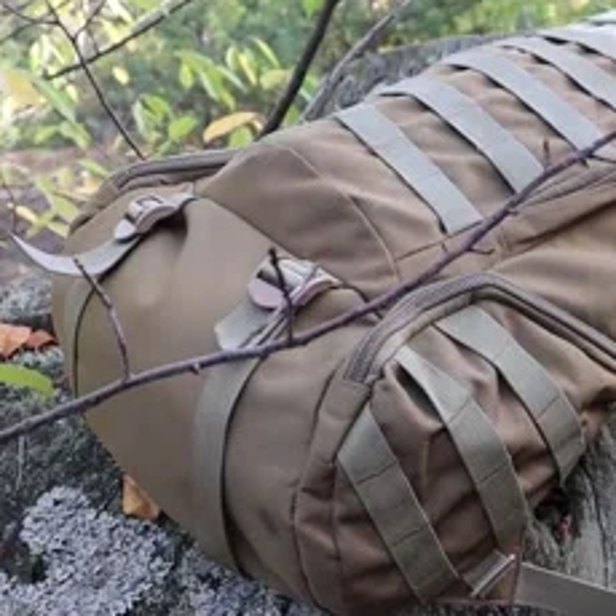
(1) What is the direct line distance between pixel column 411, row 103 and the green leaf at column 12, row 376? (in centimeters) A rough figure will do. Reply in plain English.
Solution: It's about 29 cm.
(2) The green leaf at column 12, row 376 is how far from the camera? (in centimeters) A rough figure will do. Reply in plain English.
Solution: Roughly 99 cm.
(3) Depth to pixel column 523, row 231, please. (in centimeters) A rough figure will do. Reply in plain English.
Solution: Roughly 104 cm from the viewpoint.
